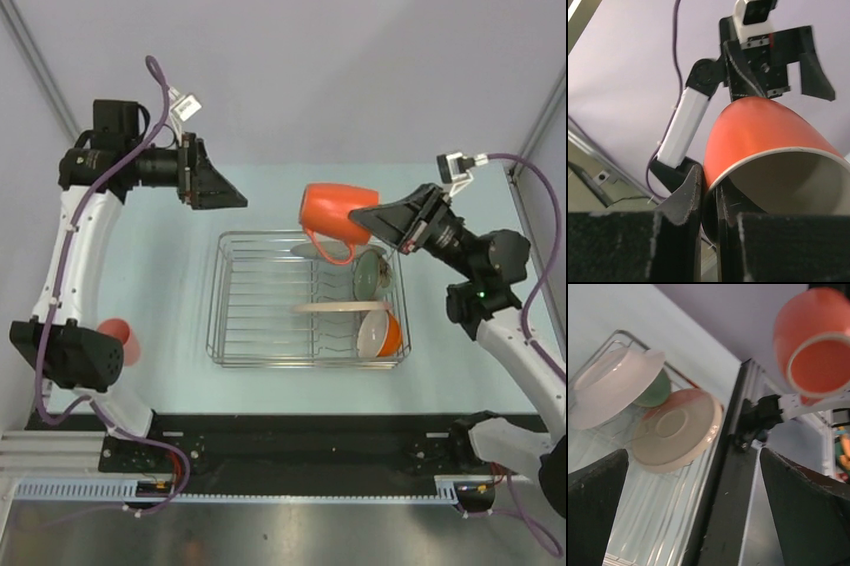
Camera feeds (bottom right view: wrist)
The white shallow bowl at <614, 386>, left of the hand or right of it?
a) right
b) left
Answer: b
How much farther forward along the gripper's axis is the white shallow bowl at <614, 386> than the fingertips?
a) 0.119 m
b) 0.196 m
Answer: b
